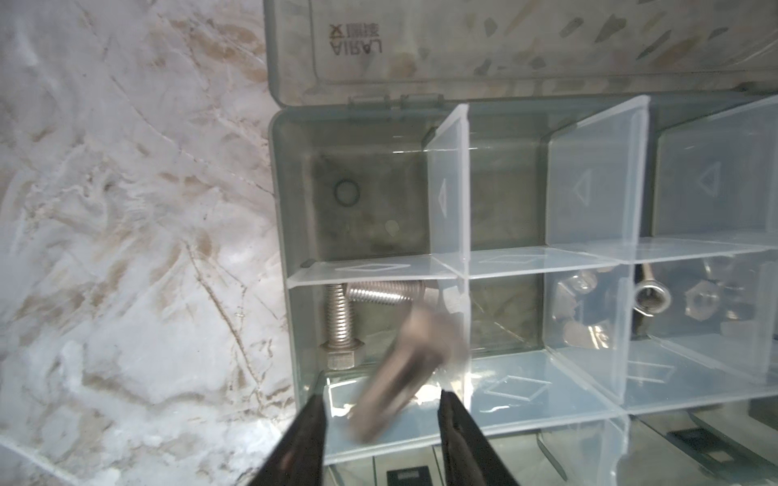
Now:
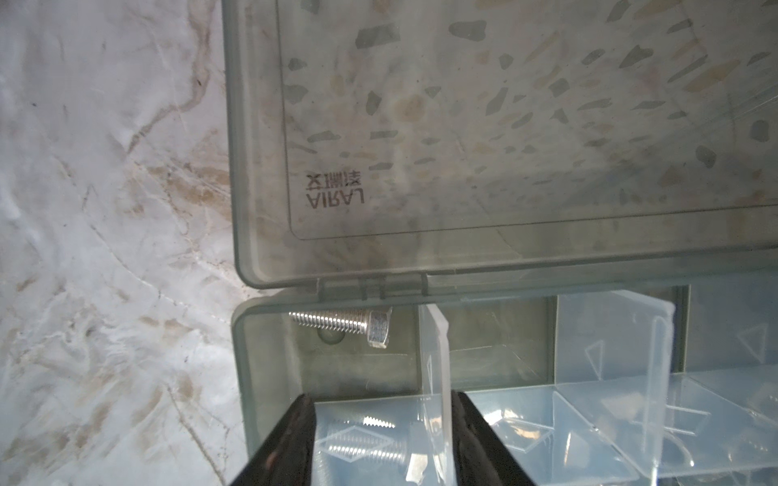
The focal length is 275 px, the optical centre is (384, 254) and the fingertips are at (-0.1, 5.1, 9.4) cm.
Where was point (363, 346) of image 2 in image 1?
[375, 208]
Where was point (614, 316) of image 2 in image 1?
[600, 136]
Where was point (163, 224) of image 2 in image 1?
[185, 79]
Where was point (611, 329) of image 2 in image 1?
[597, 152]
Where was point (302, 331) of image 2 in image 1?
[320, 191]
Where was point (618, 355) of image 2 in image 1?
[603, 181]
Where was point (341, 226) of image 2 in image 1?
[360, 72]
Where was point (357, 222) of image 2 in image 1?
[375, 70]
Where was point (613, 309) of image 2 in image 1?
[600, 131]
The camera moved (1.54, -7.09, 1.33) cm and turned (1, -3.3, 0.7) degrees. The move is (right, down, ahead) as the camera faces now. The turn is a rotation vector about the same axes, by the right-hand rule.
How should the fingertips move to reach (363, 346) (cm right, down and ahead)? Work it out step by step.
In image 1: (375, 208)
Lens distortion: small
With the camera's turn undone = (375, 208) rotated by (-1, 3.3, -0.7) degrees = (390, 213)
Parallax in y = 213 - 346 = -133 px
Pixels from centre = 213 - 254 = -41 px
Depth = (focal length * move down - pixels from centre * move ahead) / parallax = (275 * (-7.09) - (-41) * 1.33) / (-133) = (-1949.75 - (-54.53)) / (-133) = -1895.22 / (-133) = 14.2 cm
Right of the camera: about -1.1 cm
Down from the camera: about 4.5 cm
From the fingertips = (right, down, depth) - fingertips = (-1.1, 4.5, 14.2) - (-0.1, 5.1, 9.4) = (-1.0, -0.6, 4.8) cm
If I closed now, would that point be between the fingertips? no
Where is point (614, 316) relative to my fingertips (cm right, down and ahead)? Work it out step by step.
In image 1: (600, 136)
Lens distortion: small
With the camera's turn undone = (600, 136) rotated by (-1, 3.3, -0.7) degrees = (624, 133)
Parallax in y = 133 - 316 = -183 px
Pixels from centre = 133 - 254 = -121 px
Depth = (focal length * move down - pixels from centre * move ahead) / parallax = (275 * (-7.09) - (-121) * 1.33) / (-183) = (-1949.75 - (-160.93)) / (-183) = -1788.82 / (-183) = 9.8 cm
Right of the camera: about 8.2 cm
Down from the camera: about 2.0 cm
From the fingertips = (right, down, depth) - fingertips = (8.2, 2.0, 9.8) - (-0.1, 5.1, 9.4) = (8.3, -3.1, 0.4) cm
If I closed now, would that point be between the fingertips? no
